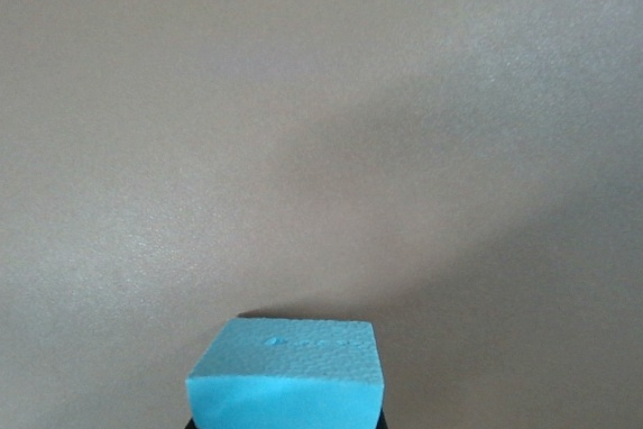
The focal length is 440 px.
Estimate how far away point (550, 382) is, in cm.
18.8
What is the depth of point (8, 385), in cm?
19.8
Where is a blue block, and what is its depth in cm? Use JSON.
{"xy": [285, 392], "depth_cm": 12.7}
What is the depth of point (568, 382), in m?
0.187
